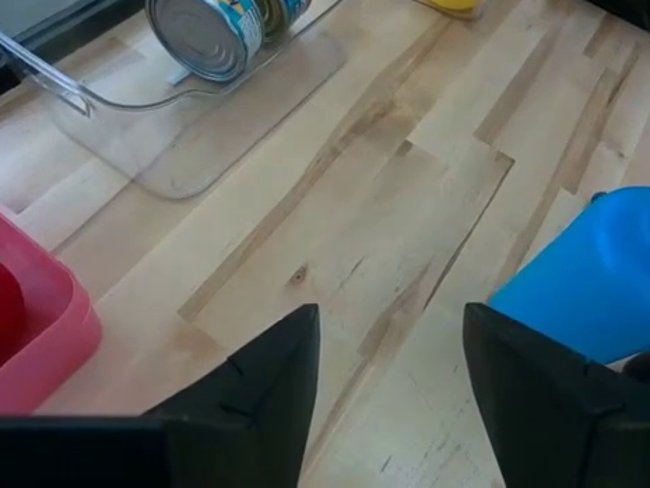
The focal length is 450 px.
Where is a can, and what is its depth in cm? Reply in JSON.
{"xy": [204, 18], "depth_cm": 32.3}
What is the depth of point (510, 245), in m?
0.349
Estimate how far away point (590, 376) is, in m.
0.069
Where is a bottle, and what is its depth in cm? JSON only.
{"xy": [631, 284], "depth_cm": 18.6}
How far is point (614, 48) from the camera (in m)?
0.487
